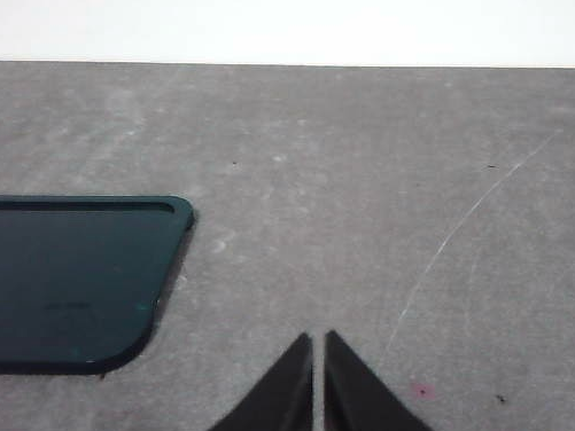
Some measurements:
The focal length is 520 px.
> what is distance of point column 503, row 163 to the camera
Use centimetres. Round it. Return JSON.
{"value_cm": 44}
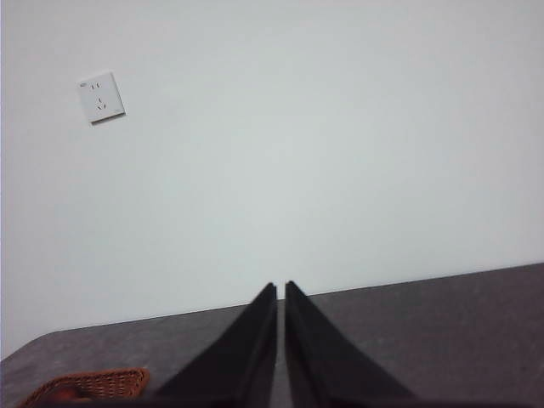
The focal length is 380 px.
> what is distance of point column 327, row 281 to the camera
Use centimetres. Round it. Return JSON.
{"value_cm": 80}
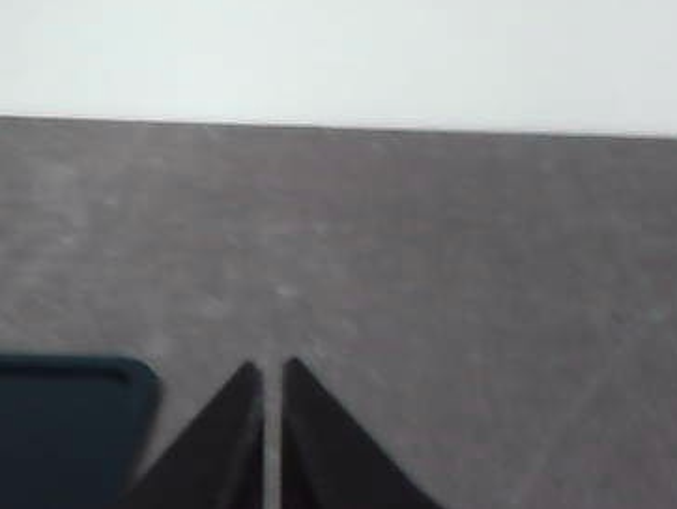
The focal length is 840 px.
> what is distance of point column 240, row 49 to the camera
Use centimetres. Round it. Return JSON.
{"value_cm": 70}
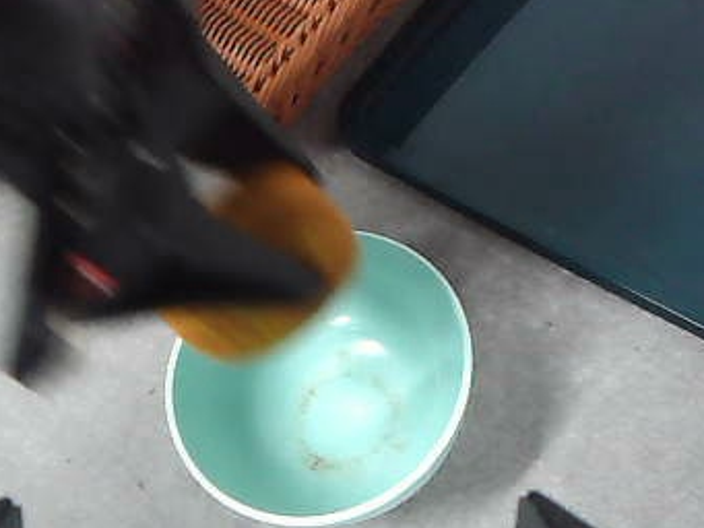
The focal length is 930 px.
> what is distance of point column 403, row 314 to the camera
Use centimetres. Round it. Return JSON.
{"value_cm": 39}
